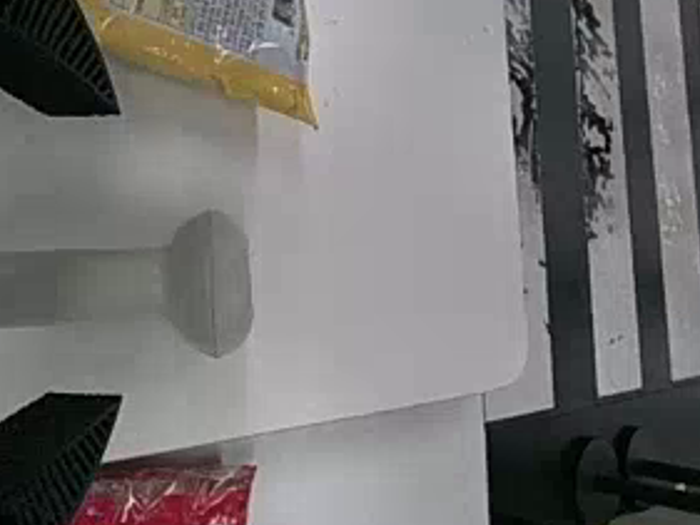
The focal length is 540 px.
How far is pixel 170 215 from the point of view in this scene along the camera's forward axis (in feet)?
0.927

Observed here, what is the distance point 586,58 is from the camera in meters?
2.353

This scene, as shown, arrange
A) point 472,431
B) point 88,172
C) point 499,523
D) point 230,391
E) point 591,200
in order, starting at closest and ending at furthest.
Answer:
point 88,172
point 230,391
point 472,431
point 499,523
point 591,200

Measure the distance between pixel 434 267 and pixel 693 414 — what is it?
9.691 ft

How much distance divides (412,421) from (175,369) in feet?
0.783

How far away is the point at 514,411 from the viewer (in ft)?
5.838

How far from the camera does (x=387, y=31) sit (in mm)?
409

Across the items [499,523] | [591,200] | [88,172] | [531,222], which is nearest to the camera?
[88,172]

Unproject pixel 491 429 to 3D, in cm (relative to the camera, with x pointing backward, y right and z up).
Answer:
(-169.4, 43.0, -51.0)

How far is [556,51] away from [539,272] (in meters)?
0.919

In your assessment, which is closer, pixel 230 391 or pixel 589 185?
pixel 230 391

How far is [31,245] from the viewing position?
237mm

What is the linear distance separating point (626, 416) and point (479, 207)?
2203 mm

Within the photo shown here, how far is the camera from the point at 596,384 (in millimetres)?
2152

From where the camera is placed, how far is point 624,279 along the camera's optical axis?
7.832 ft

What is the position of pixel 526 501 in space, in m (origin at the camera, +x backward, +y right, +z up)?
(-1.787, 0.564, -0.768)

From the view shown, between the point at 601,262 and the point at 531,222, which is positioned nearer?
the point at 531,222

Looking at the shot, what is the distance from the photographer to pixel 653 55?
287.2 cm

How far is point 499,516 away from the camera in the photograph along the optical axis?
1414mm

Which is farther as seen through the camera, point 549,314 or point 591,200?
point 591,200

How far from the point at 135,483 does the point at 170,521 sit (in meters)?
0.027

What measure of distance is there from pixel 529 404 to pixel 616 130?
1380 millimetres

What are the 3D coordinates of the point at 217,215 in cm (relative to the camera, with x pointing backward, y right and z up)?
(-29.9, -7.4, 2.7)
